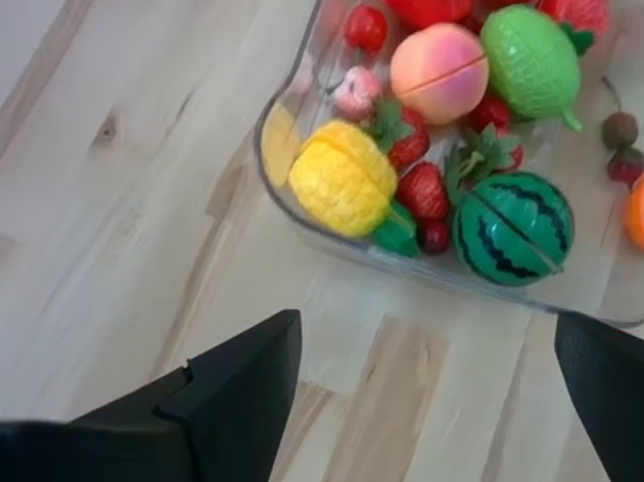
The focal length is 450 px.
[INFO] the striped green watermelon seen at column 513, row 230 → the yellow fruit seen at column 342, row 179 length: 0.09 m
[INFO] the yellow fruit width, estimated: 0.05 m
